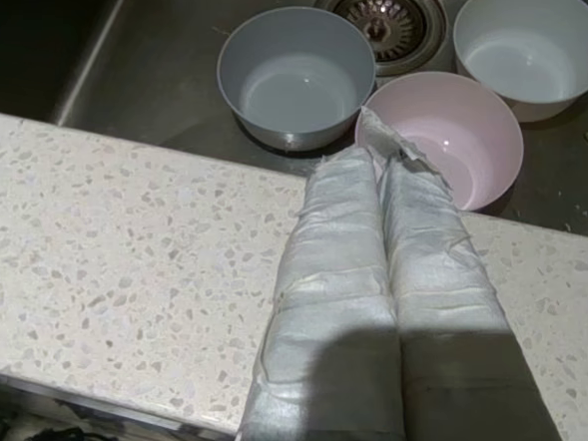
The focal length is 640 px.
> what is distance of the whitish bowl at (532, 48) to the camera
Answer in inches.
20.7
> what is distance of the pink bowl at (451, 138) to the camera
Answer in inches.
19.0
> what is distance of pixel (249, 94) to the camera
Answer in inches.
20.5
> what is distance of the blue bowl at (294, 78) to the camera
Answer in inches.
20.8
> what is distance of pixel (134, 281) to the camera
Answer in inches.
9.0
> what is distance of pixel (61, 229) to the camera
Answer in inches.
9.3
